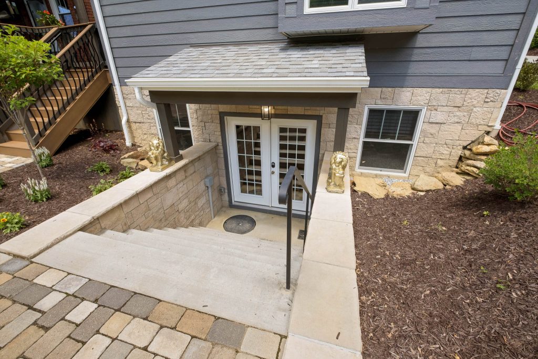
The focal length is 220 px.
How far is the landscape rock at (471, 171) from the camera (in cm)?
375.0
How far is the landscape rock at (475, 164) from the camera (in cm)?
369.9
